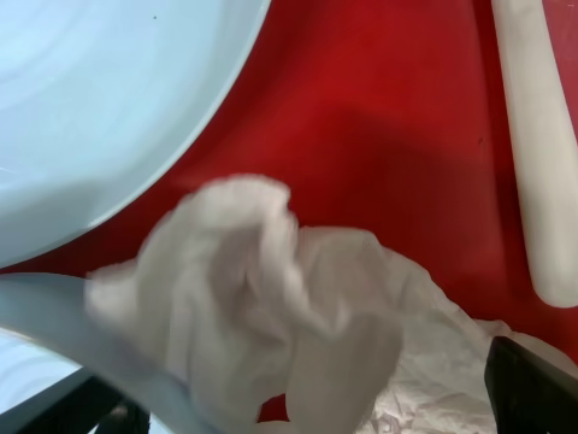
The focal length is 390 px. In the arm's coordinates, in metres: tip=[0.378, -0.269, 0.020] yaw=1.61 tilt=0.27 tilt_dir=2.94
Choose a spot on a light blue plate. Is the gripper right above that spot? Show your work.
Light blue plate: pixel (60, 95)
Spot straight below the gripper: (317, 324)
Error right in the image ≈ -0.066 m
Error up in the image ≈ 0.062 m
Image right, in the arm's axes = (cos(yaw), sin(yaw)) = (cos(1.61), sin(1.61)) = (-0.039, 0.999)
Image up, in the arm's axes = (-sin(yaw), cos(yaw)) = (-0.999, -0.039)
Move = error right · image right + error up · image up = -0.066 · (-0.039, 0.999) + 0.062 · (-0.999, -0.039) = (-0.059, -0.068) m
New position = tip + move = (0.378, -0.269) + (-0.059, -0.068) = (0.319, -0.337) m
Distance to move = √((-0.059)² + (-0.068)²) = 0.090 m
Lined up (within 0.02 m)? 0.090 ≥ 0.02, so no
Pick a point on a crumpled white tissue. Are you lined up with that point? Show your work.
Crumpled white tissue: pixel (263, 301)
Spot straight below the gripper: (317, 324)
Error right in the image ≈ -0.016 m
Error up in the image ≈ 0.007 m
Image right, in the arm's axes = (cos(yaw), sin(yaw)) = (cos(1.61), sin(1.61)) = (-0.039, 0.999)
Image up, in the arm's axes = (-sin(yaw), cos(yaw)) = (-0.999, -0.039)
Move = error right · image right + error up · image up = -0.016 · (-0.039, 0.999) + 0.007 · (-0.999, -0.039) = (-0.006, -0.016) m
New position = tip + move = (0.378, -0.269) + (-0.006, -0.016) = (0.372, -0.285) m
Distance to move = √((-0.006)² + (-0.016)²) = 0.017 m
Lined up (within 0.02 m)? 0.017 < 0.02, so yes
